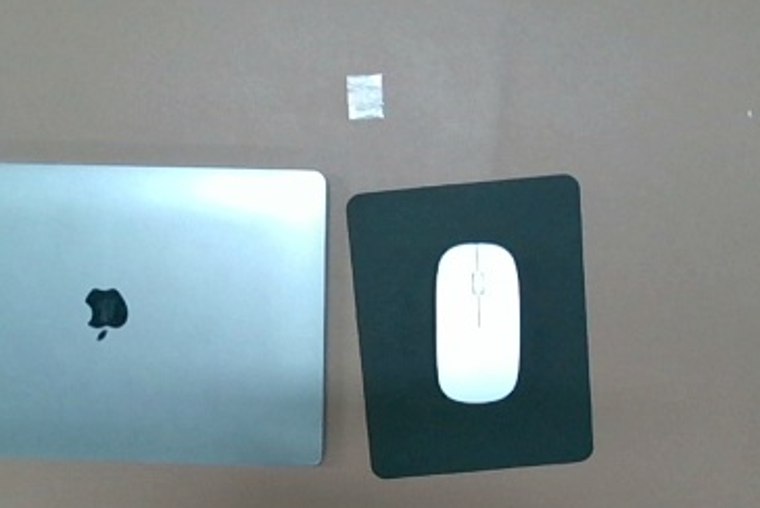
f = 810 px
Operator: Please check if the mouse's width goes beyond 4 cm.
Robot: Yes.
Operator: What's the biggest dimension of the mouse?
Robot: 11.4 cm.
